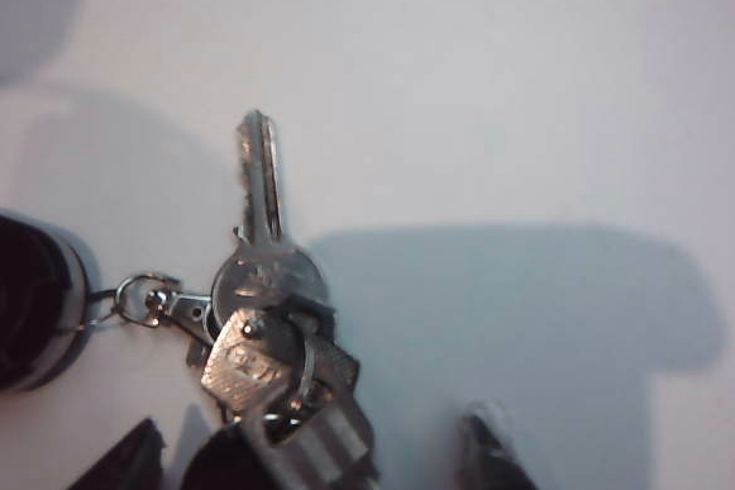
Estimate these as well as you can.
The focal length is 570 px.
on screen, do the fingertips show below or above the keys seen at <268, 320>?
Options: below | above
below
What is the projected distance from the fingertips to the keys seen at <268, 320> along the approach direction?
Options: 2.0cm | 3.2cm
2.0cm
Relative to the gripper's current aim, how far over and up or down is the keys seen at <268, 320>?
1.1cm left, then 0.5cm up
